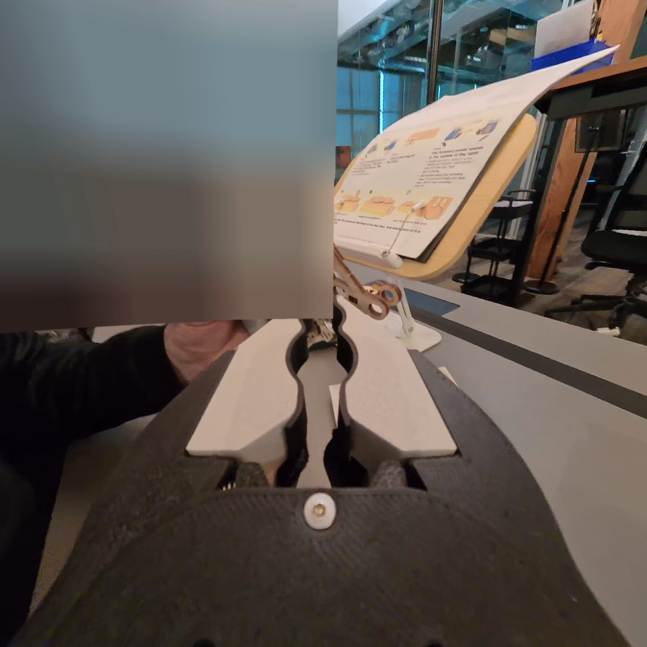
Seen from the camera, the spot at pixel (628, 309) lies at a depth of 1451 millimetres.
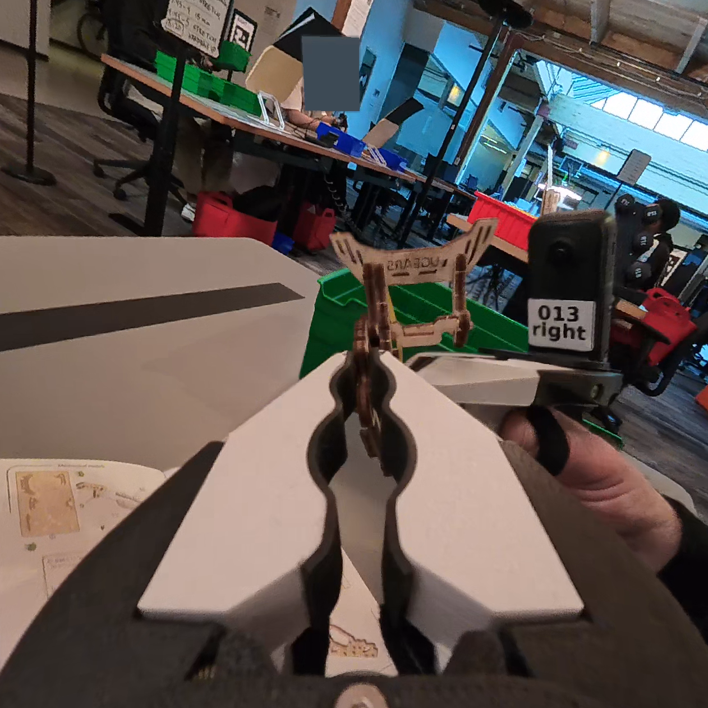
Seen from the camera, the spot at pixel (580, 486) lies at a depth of 216 millimetres.
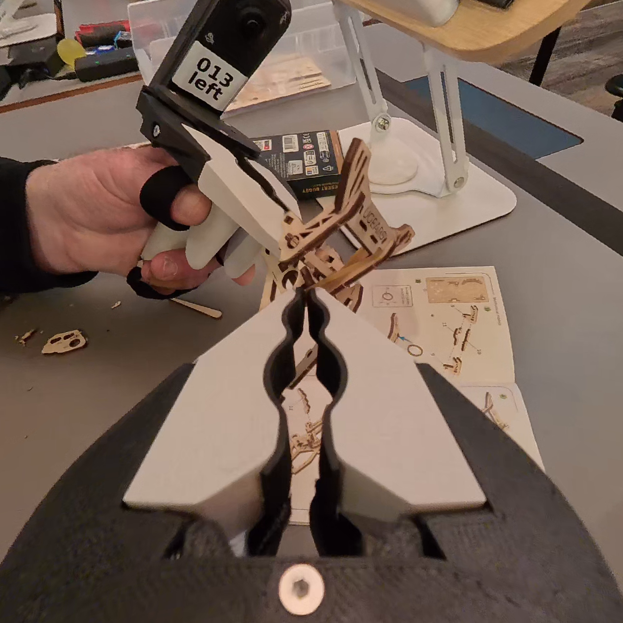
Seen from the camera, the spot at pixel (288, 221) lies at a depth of 165 millimetres.
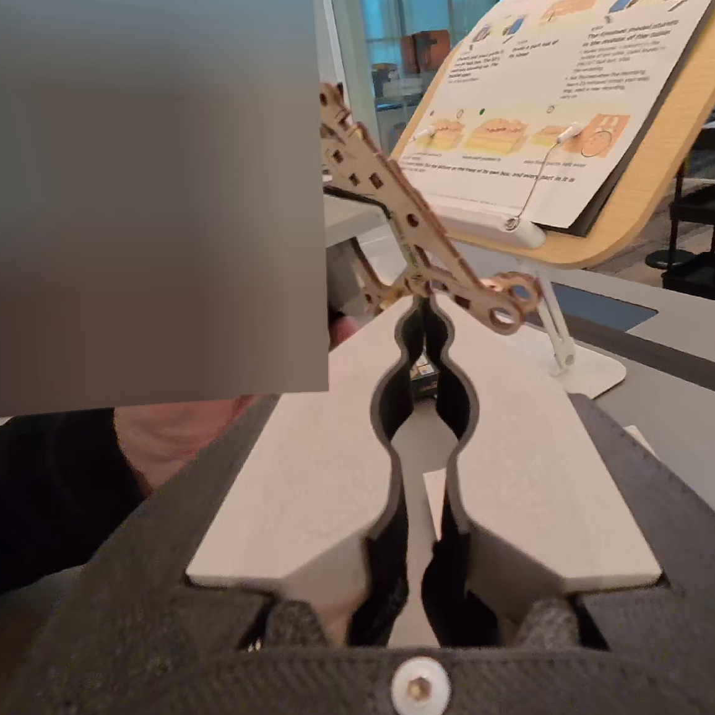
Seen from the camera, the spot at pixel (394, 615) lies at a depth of 292 millimetres.
